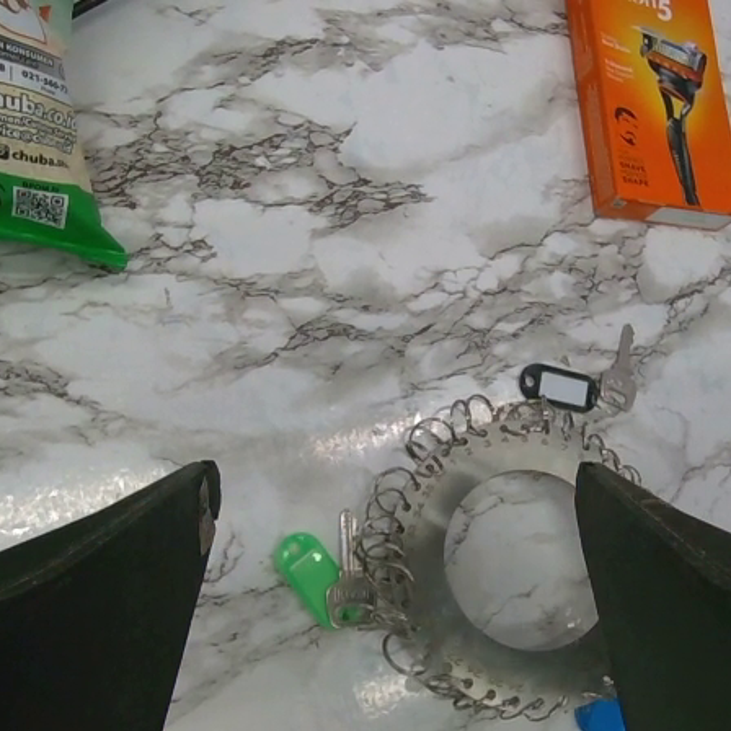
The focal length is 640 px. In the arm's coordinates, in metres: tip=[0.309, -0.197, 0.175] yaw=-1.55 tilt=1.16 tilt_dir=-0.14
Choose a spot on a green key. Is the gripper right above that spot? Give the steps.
Green key: pixel (304, 575)
Where the gripper would land: (289, 524)
Error right in the picture: about 0.007 m
Error up in the picture: about -0.022 m
Picture right, in the arm's axes = (cos(yaw), sin(yaw)) = (cos(-1.55), sin(-1.55)) = (0.021, -1.000)
Picture up, in the arm's axes = (-sin(yaw), cos(yaw)) = (1.000, 0.021)
Move = error right * picture right + error up * picture up = 0.007 * (0.021, -1.000) + (-0.022) * (1.000, 0.021) = (-0.022, -0.007) m
Target = tip + move = (0.309, -0.197) + (-0.022, -0.007) = (0.287, -0.204) m
Distance to move = sqrt((-0.022)^2 + (-0.007)^2) = 0.023 m
Lined up (within 0.02 m)? 0.023 >= 0.02, so no
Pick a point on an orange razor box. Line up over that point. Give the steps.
Orange razor box: pixel (655, 105)
Where the gripper would land: (289, 524)
Error right in the picture: about 0.208 m
Error up in the picture: about 0.262 m
Picture right, in the arm's axes = (cos(yaw), sin(yaw)) = (cos(-1.55), sin(-1.55)) = (0.021, -1.000)
Picture up, in the arm's axes = (-sin(yaw), cos(yaw)) = (1.000, 0.021)
Move = error right * picture right + error up * picture up = 0.208 * (0.021, -1.000) + 0.262 * (1.000, 0.021) = (0.266, -0.202) m
Target = tip + move = (0.309, -0.197) + (0.266, -0.202) = (0.575, -0.399) m
Distance to move = sqrt(0.266^2 + (-0.202)^2) = 0.334 m
Lined up to begin with (within 0.02 m)? 0.334 >= 0.02, so no
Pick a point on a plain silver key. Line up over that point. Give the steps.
Plain silver key: pixel (617, 367)
Where the gripper would land: (289, 524)
Error right in the picture: about 0.185 m
Error up in the picture: about 0.094 m
Picture right, in the arm's axes = (cos(yaw), sin(yaw)) = (cos(-1.55), sin(-1.55)) = (0.021, -1.000)
Picture up, in the arm's axes = (-sin(yaw), cos(yaw)) = (1.000, 0.021)
Move = error right * picture right + error up * picture up = 0.185 * (0.021, -1.000) + 0.094 * (1.000, 0.021) = (0.098, -0.183) m
Target = tip + move = (0.309, -0.197) + (0.098, -0.183) = (0.407, -0.380) m
Distance to move = sqrt(0.098^2 + (-0.183)^2) = 0.208 m
Lined up to begin with (within 0.02 m)? 0.208 >= 0.02, so no
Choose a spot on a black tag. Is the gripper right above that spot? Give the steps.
Black tag: pixel (557, 387)
Where the gripper would land: (289, 524)
Error right in the picture: about 0.143 m
Error up in the picture: about 0.078 m
Picture right, in the arm's axes = (cos(yaw), sin(yaw)) = (cos(-1.55), sin(-1.55)) = (0.021, -1.000)
Picture up, in the arm's axes = (-sin(yaw), cos(yaw)) = (1.000, 0.021)
Move = error right * picture right + error up * picture up = 0.143 * (0.021, -1.000) + 0.078 * (1.000, 0.021) = (0.081, -0.141) m
Target = tip + move = (0.309, -0.197) + (0.081, -0.141) = (0.390, -0.338) m
Distance to move = sqrt(0.081^2 + (-0.141)^2) = 0.163 m
Lined up (within 0.02 m)? 0.163 >= 0.02, so no
